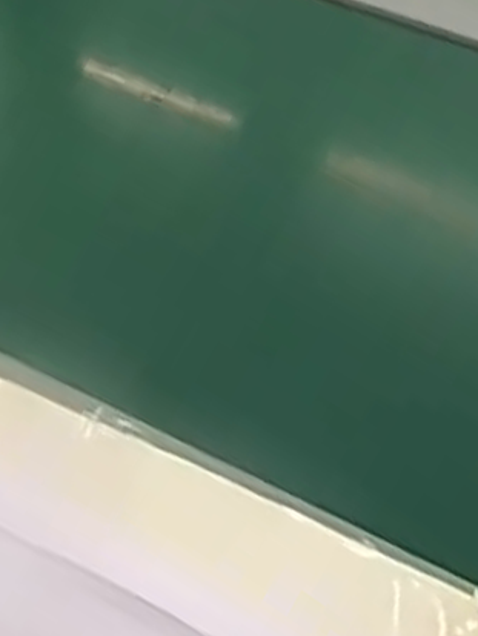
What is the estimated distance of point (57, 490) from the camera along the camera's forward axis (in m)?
0.519

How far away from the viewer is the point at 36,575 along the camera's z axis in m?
0.506

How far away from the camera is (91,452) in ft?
1.716

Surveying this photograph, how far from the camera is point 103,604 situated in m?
0.500

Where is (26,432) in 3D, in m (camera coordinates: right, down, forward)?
(-0.105, 0.056, 0.527)

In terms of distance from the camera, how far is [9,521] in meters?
0.516

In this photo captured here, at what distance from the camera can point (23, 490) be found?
52.0 centimetres

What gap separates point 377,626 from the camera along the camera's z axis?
1.588ft

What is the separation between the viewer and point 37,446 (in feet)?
1.722

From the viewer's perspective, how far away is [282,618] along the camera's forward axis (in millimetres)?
489
